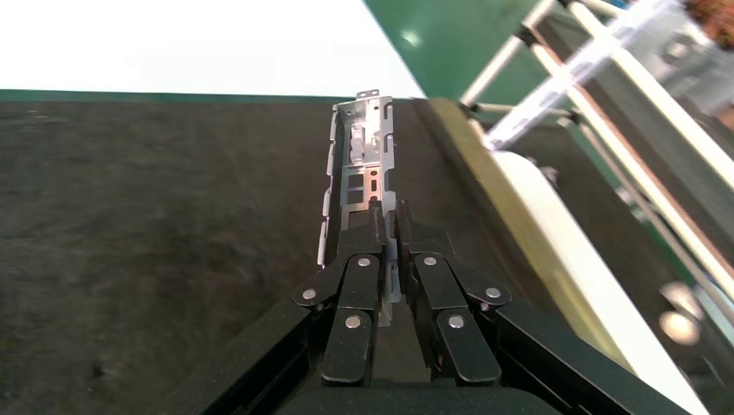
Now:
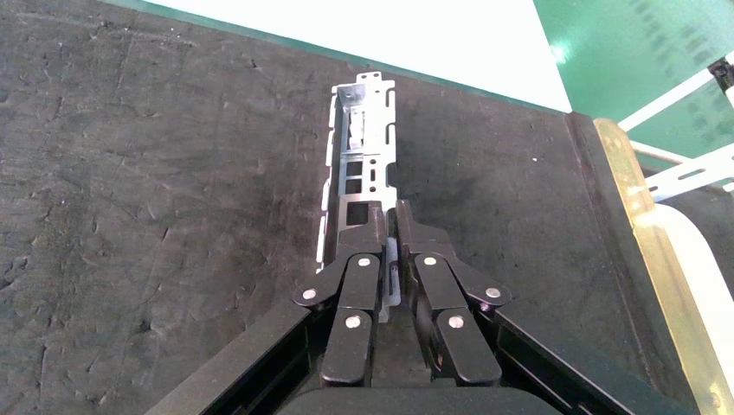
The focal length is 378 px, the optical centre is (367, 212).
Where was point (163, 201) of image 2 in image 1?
[80, 267]
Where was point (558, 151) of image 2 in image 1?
[409, 132]
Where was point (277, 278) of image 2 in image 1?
[204, 298]
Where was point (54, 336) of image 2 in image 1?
[13, 407]
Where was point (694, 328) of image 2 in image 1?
[538, 236]
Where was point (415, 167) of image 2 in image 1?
[295, 176]
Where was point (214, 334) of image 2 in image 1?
[162, 358]
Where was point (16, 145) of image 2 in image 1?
out of view
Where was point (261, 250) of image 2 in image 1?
[183, 279]
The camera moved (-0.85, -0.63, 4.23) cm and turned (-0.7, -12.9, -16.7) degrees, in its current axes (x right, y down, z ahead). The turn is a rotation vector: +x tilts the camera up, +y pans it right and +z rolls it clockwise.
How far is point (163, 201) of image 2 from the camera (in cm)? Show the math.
Same point in image 1: (80, 267)
Lens distortion: small
With the camera's turn undone = (80, 267) rotated by (0.7, 12.9, 16.7) degrees = (193, 193)
Disparity in x = 193 − 163 = 30 px
Pixels from centre = 193 − 367 = -174 px
Depth = (focal length × move right − pixels from centre × move ahead) ÷ disparity = (378 × (-0.85) − (-174) × 4.23) ÷ 30 = (-321.3 − (-736.02)) ÷ 30 = 414.72 ÷ 30 = 13.8 cm
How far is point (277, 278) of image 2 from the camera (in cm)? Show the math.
Same point in image 1: (204, 298)
Lens distortion: small
With the camera's turn undone = (204, 298) rotated by (0.7, 12.9, 16.7) degrees = (281, 252)
Disparity in y = 252 − 278 = -26 px
Pixels from centre = 252 − 212 = 40 px
Depth = (focal length × move down − pixels from centre × move ahead) ÷ disparity = (378 × (-0.63) − 40 × 4.23) ÷ (-26) = (-238.14 − 169.2) ÷ (-26) = -407.34 ÷ (-26) = 15.7 cm
